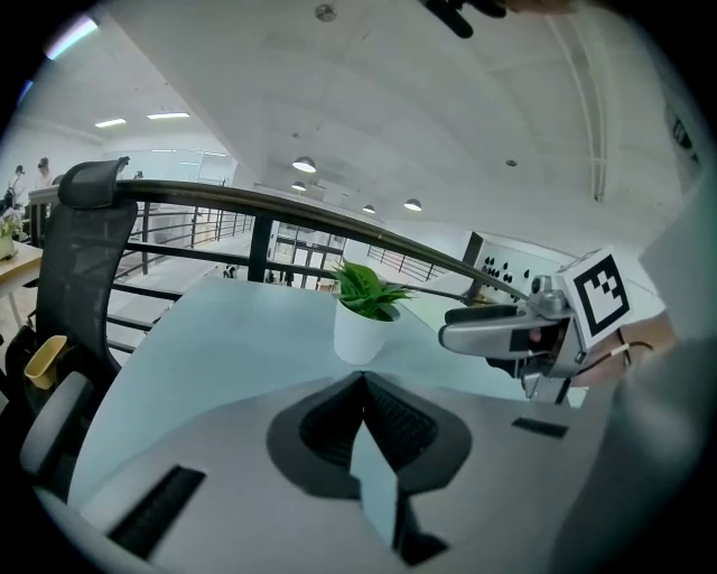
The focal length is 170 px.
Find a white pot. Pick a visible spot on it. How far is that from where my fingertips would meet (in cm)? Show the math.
Where the fingertips would meet: at (370, 367), depth ≈ 11.0 cm
White pot: at (360, 338), depth ≈ 24.9 cm
Ahead = object depth − fingertip depth = 24.9 − 11.0 = 13.9 cm
Right of the fingertips ≈ -0.6 cm
Down from the fingertips ≈ 1.9 cm
Total distance = √(ahead² + right² + down²) = √(13.9² + (-0.6)² + 1.9²) = 14.0 cm
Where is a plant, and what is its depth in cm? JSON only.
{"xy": [364, 294], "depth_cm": 26.4}
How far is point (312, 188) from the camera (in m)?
5.992
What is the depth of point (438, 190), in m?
4.713
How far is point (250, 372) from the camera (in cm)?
19.3
